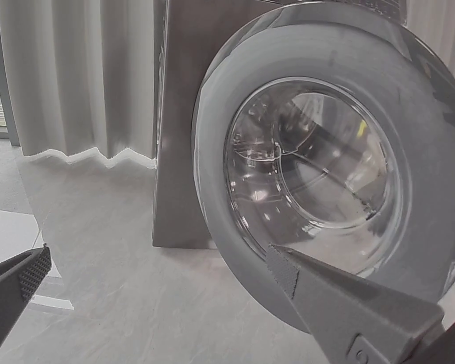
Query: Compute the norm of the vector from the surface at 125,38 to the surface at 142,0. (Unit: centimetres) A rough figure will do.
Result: 17 centimetres
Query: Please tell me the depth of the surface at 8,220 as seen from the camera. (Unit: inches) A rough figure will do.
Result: 24 inches
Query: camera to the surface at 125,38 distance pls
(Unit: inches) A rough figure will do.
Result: 29 inches
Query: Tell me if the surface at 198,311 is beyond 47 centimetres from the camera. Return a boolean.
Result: true
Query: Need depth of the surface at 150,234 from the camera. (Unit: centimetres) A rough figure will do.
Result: 78 centimetres
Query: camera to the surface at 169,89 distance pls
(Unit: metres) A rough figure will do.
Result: 0.42 metres
